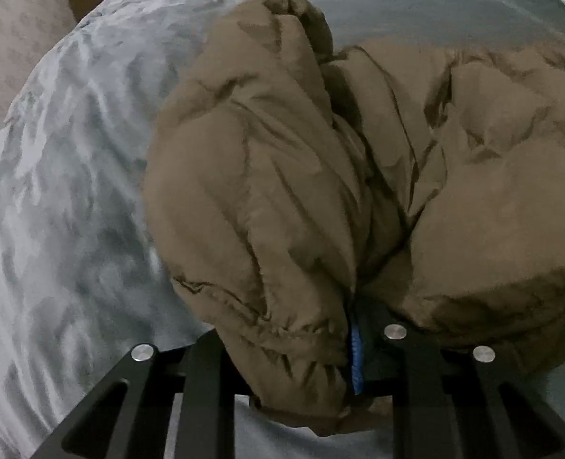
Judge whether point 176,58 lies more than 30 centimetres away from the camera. Yes
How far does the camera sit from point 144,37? 52.9 centimetres
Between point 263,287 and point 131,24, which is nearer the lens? Point 263,287
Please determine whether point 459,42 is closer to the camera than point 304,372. No
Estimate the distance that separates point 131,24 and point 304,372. 88.5 centimetres
